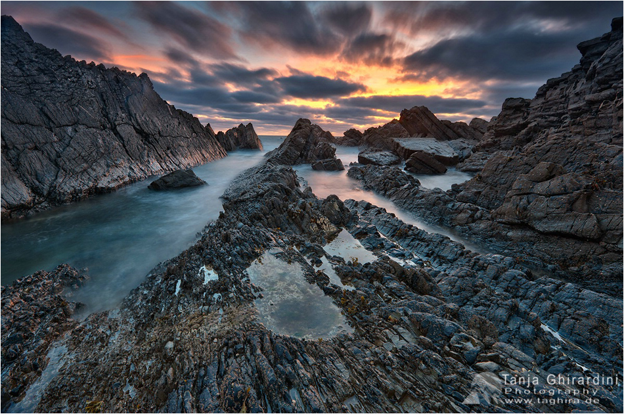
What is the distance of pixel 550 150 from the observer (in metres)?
21.0

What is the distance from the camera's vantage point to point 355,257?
13.5 meters

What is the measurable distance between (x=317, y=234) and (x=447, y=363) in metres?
10.2

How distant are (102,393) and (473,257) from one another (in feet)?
53.7

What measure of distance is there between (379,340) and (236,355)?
4308 mm

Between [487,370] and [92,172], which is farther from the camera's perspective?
[92,172]

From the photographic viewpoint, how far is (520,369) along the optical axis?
6.45 meters

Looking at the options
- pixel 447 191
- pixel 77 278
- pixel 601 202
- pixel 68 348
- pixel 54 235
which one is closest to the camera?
pixel 68 348

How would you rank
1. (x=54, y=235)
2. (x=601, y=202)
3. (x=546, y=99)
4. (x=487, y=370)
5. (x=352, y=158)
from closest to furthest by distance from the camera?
(x=487, y=370) < (x=601, y=202) < (x=54, y=235) < (x=546, y=99) < (x=352, y=158)

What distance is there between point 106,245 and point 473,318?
71.1 ft

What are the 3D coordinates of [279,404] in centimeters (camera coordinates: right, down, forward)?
(-75, 456, 534)

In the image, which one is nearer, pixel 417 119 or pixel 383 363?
pixel 383 363

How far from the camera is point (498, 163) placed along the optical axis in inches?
875

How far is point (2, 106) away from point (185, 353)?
33.0m

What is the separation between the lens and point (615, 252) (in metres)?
12.8

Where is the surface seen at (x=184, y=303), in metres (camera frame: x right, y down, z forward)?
(-4.98, 3.78, 9.02)

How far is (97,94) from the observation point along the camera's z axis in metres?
30.7

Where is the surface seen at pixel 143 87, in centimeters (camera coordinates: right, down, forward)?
(-2821, -1996, 3869)

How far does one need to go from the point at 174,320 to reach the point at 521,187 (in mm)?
23198

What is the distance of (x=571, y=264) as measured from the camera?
13.7 meters

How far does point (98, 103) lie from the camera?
30297mm

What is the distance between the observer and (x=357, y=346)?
6.99m

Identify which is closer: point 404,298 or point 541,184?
point 404,298
